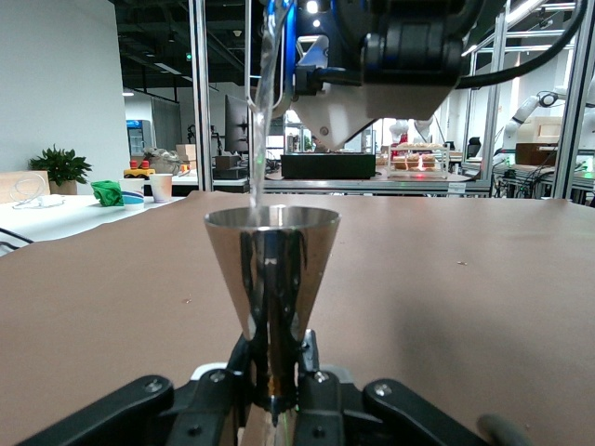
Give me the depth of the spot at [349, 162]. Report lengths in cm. 184.3 cm
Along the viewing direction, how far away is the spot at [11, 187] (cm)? 115.5 cm
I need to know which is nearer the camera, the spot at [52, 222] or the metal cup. the metal cup
